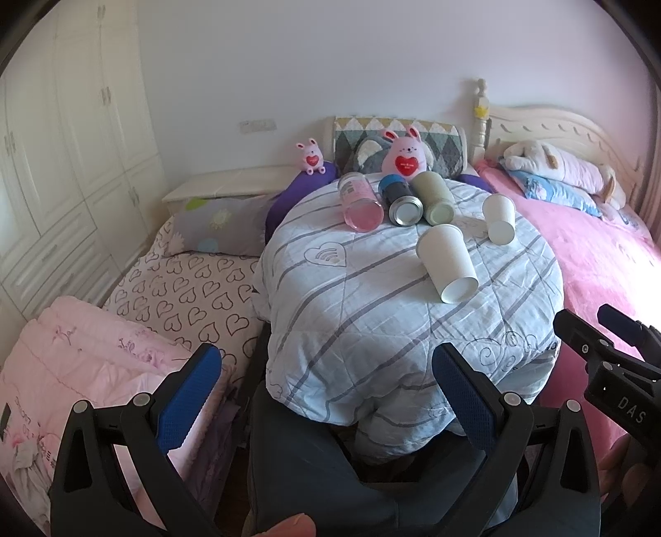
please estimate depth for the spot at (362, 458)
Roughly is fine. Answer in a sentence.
From the lens, the spot at (362, 458) is about 17 inches away.

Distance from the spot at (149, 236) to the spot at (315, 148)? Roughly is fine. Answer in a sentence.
The spot at (149, 236) lies at a distance from the spot at (315, 148) of about 59 inches.

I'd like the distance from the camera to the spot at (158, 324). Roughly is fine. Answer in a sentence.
The spot at (158, 324) lies at roughly 33 inches from the camera.

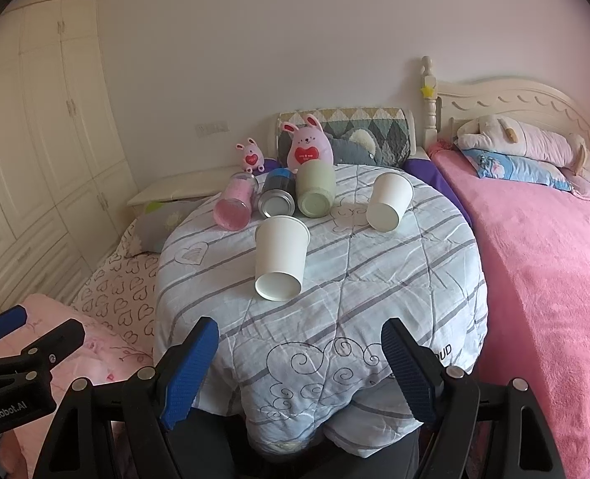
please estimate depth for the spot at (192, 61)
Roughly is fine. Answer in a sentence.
From the lens, the spot at (192, 61) is about 49 inches away.

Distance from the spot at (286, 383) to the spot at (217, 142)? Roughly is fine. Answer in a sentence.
The spot at (286, 383) lies at a distance from the spot at (217, 142) of about 64 inches.

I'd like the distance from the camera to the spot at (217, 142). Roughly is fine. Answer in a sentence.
The spot at (217, 142) lies at roughly 61 inches from the camera.

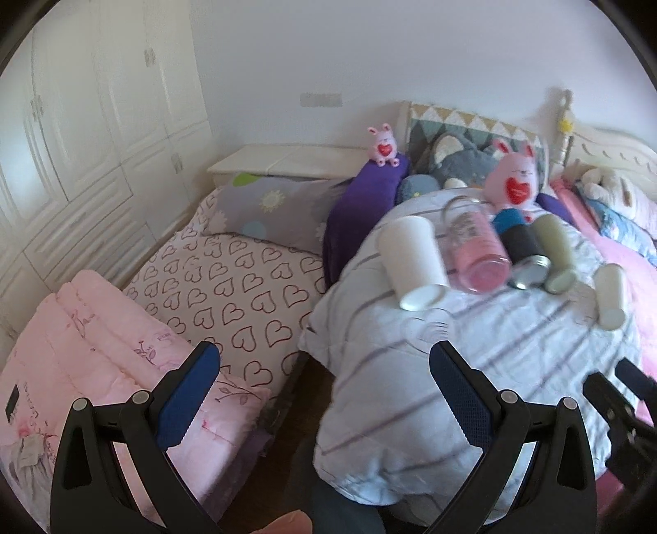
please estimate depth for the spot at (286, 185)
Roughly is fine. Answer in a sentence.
From the lens, the spot at (286, 185) is about 42 inches away.

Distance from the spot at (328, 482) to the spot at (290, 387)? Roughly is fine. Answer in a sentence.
The spot at (328, 482) lies at a distance from the spot at (290, 387) of about 20 inches.

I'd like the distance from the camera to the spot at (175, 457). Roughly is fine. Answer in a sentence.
The spot at (175, 457) lies at roughly 13 inches from the camera.

